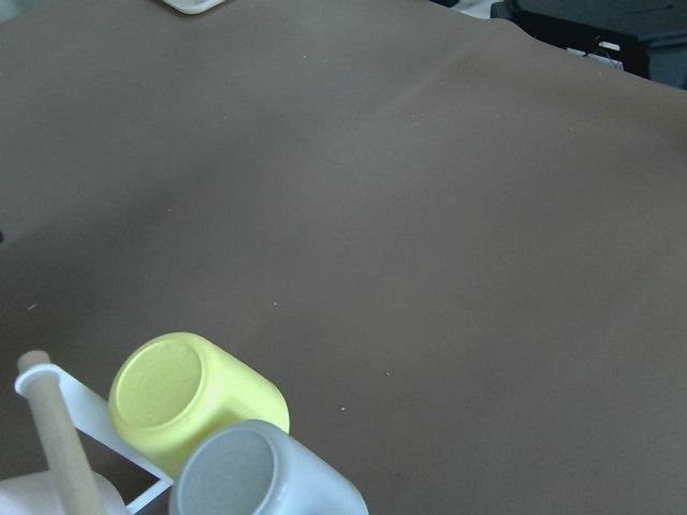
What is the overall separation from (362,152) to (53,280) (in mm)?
357

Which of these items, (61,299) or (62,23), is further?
(62,23)

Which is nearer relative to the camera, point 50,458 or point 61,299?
point 50,458

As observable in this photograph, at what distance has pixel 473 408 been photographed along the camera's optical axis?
36.2 centimetres

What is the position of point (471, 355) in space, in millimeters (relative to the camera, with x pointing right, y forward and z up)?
(99, 388, -78)

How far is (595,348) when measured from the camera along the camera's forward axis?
374mm

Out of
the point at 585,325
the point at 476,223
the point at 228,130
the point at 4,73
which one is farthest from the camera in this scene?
the point at 4,73

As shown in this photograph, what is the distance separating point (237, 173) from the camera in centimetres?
57.6

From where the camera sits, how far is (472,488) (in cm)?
33.0

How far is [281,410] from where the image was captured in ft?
0.938

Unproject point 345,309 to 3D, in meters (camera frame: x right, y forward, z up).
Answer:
(0.000, 0.434, -0.047)

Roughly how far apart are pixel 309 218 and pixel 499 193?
19.1 cm

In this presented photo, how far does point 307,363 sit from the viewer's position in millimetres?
408

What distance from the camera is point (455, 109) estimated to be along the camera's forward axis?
0.578m

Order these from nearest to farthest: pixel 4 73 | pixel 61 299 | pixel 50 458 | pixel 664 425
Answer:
1. pixel 50 458
2. pixel 664 425
3. pixel 61 299
4. pixel 4 73

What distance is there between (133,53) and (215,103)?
0.834 feet

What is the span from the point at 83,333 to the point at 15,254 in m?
0.166

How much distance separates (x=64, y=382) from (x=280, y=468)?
12.0 cm

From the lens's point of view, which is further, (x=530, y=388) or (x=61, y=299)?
(x=61, y=299)

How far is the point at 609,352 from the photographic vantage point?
0.370m

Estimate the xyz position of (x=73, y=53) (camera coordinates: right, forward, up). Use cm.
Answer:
(-47.1, 85.9, 35.3)

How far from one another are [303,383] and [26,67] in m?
0.818

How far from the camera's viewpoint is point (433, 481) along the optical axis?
13.26 inches
